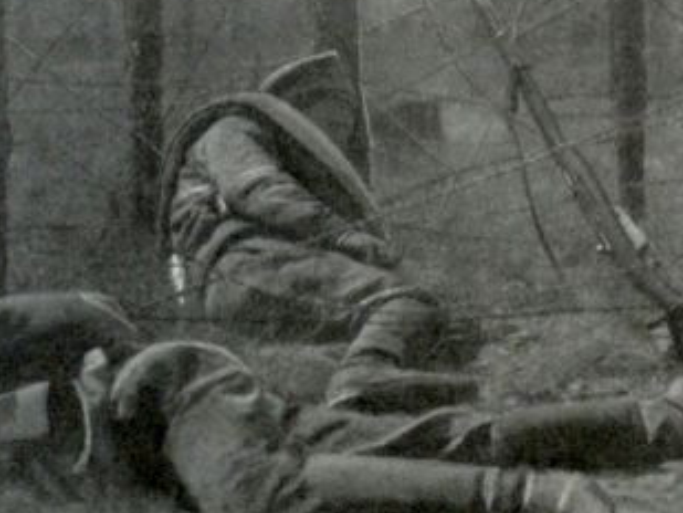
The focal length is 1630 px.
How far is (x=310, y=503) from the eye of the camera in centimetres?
378

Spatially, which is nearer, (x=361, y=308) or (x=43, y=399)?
(x=43, y=399)

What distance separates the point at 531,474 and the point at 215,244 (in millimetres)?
2366

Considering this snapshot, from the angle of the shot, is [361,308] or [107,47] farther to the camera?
[107,47]

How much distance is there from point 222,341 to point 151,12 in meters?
2.47

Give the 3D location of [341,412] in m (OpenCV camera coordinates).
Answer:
(0.00, 0.39, 4.17)

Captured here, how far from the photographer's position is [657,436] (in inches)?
166

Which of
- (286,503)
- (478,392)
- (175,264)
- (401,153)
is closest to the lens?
(286,503)

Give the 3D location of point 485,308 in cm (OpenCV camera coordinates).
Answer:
(55, 20, 624)

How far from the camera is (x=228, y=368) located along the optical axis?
4.04 metres

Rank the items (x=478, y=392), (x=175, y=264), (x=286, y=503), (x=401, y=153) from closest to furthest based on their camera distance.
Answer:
1. (x=286, y=503)
2. (x=478, y=392)
3. (x=175, y=264)
4. (x=401, y=153)

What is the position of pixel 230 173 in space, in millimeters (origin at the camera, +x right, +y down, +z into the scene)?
(-389, -294, 5820)

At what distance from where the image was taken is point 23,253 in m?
6.97

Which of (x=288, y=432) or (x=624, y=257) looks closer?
(x=288, y=432)

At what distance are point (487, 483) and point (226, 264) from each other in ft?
7.40

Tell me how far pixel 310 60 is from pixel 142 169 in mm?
1558

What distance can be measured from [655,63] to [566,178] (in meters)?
8.33

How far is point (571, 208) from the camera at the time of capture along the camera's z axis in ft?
26.6

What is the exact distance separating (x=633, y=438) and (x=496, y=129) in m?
9.51

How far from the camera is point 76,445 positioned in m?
4.15

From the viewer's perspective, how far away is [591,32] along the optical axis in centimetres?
1408

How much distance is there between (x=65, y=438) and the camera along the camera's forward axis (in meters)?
4.13

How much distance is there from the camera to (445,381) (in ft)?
16.3
